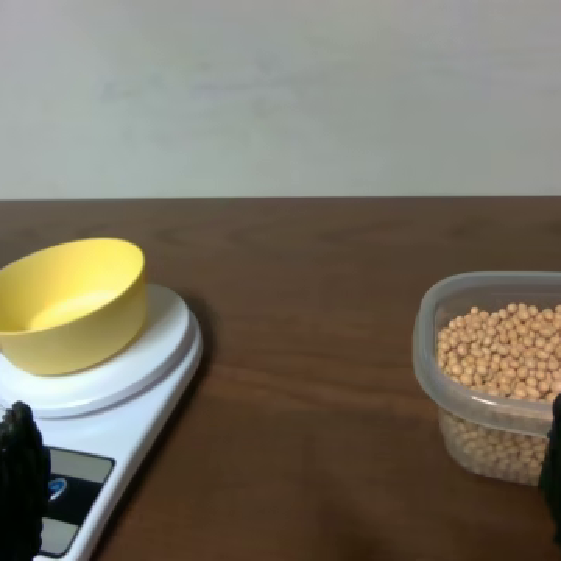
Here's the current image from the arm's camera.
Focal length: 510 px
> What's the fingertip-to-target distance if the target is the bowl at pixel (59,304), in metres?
0.336 m.
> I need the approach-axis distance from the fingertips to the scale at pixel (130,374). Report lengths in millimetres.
191 mm.
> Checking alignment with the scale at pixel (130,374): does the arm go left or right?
Left.
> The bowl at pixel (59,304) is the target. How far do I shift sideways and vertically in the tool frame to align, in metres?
Left by 0.174 m; down by 0.106 m.
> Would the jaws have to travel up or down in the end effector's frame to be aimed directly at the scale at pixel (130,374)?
Down.
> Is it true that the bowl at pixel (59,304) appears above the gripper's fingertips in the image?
Yes.
